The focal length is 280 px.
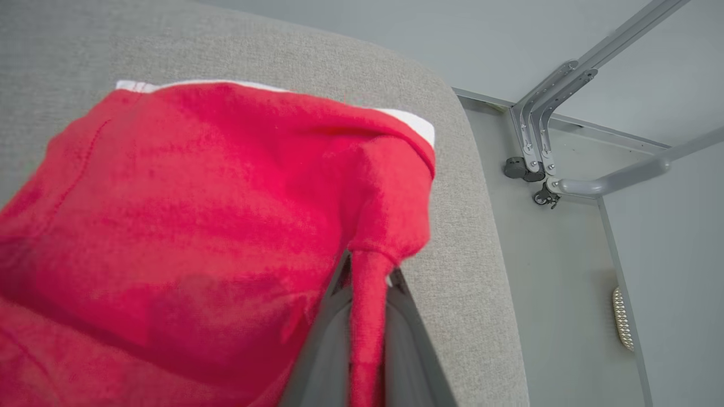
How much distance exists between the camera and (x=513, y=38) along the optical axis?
0.555m

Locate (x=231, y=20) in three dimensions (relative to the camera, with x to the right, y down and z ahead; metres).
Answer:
(-0.092, -0.145, 0.191)

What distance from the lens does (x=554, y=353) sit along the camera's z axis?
0.635 meters

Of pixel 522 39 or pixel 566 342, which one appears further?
pixel 566 342

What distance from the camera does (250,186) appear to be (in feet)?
0.445

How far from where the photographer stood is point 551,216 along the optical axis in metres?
0.773

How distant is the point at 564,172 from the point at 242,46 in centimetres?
97.3

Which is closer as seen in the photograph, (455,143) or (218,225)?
(218,225)

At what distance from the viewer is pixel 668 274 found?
1.939ft

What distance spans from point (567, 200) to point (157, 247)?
0.991 meters

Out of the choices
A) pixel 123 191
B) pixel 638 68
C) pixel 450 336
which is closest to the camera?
pixel 123 191

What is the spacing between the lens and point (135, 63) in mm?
152

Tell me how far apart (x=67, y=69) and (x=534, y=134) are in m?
0.922

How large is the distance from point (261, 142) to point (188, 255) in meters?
0.063

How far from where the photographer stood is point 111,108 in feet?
0.424

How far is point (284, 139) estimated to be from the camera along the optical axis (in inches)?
5.39

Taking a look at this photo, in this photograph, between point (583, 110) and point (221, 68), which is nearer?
point (221, 68)

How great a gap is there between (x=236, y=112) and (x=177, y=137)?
2.9 centimetres

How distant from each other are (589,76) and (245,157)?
854 millimetres

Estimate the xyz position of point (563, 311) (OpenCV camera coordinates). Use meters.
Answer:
(0.497, 0.211, 0.679)

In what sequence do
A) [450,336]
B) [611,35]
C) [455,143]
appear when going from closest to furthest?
[450,336] → [455,143] → [611,35]

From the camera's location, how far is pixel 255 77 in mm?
177

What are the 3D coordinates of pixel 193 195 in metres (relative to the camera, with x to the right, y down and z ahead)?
(-0.076, -0.014, 0.125)
